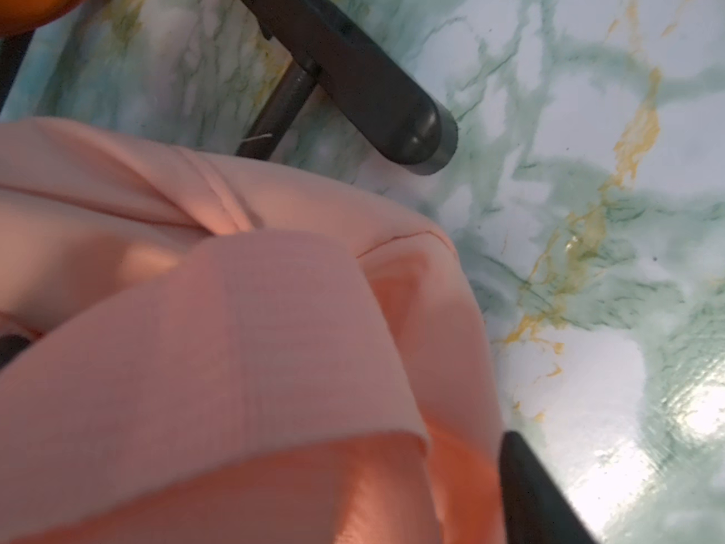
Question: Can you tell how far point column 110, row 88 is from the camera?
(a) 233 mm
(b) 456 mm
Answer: (a)

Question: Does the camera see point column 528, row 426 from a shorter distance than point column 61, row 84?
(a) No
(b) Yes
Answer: (b)

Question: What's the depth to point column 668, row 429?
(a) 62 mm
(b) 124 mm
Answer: (b)

